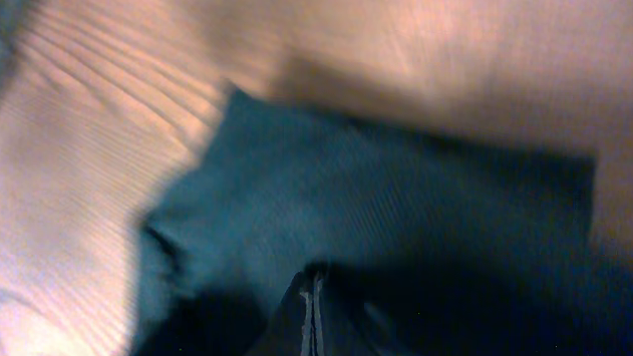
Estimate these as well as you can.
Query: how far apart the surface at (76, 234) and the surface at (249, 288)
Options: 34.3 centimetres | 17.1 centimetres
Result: 17.1 centimetres
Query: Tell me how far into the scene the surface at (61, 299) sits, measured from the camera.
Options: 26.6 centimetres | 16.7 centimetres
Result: 26.6 centimetres
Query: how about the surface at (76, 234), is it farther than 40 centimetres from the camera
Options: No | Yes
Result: No
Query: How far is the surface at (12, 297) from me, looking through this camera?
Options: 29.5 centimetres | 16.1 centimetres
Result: 29.5 centimetres
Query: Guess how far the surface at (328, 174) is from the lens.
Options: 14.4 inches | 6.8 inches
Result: 6.8 inches
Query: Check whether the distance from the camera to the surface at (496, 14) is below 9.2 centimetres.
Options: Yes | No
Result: No
